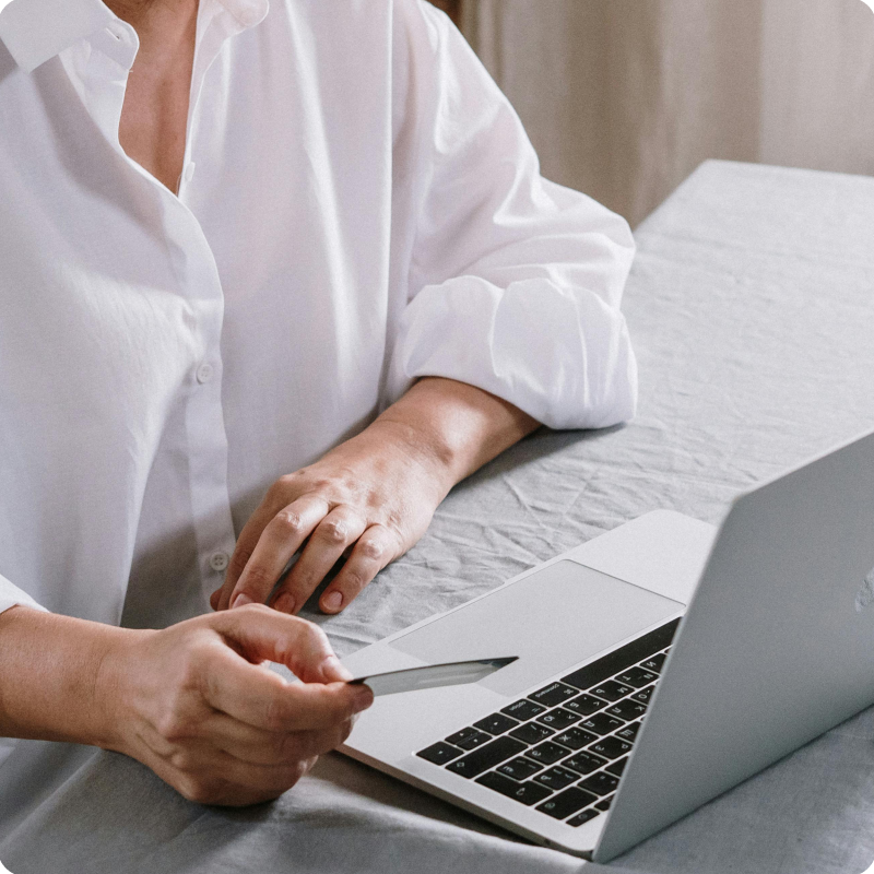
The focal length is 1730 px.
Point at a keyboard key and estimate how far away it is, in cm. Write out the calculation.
Location: (623, 657)
Edges: (570, 684), (678, 624)
Size in the image = sqrt((678 - 570)^2 + (684 - 624)^2) = 124 px
Actual size: about 6.0 cm
Depth = focal length * actual size / size in the image = 1730 * 6.0 / 124 = 83.7 cm
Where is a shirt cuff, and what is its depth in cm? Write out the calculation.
Location: (522, 349)
Edges: (402, 320), (636, 375)
Size in the image = sqrt((636 - 402)^2 + (375 - 320)^2) = 240 px
Actual size: about 15.6 cm
Depth = focal length * actual size / size in the image = 1730 * 15.6 / 240 = 112.5 cm
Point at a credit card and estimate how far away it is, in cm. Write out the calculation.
Location: (434, 675)
Edges: (351, 682), (517, 658)
Size in the image = sqrt((517 - 351)^2 + (682 - 658)^2) = 168 px
Actual size: about 7.3 cm
Depth = focal length * actual size / size in the image = 1730 * 7.3 / 168 = 75.2 cm
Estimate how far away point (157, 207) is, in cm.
100.5
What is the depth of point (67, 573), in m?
1.001
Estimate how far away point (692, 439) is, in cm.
109.8
